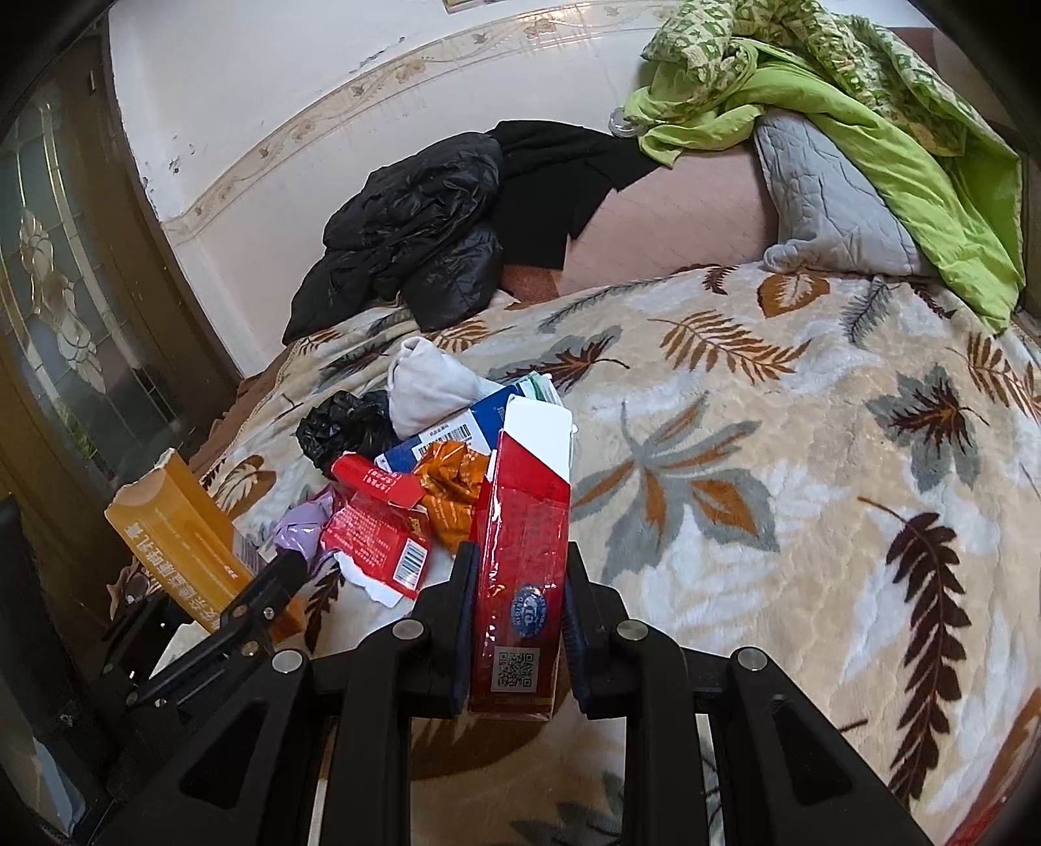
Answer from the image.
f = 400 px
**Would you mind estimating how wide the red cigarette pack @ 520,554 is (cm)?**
2.2

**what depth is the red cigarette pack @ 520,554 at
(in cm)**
9.9

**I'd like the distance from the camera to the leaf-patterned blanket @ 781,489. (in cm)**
20.7

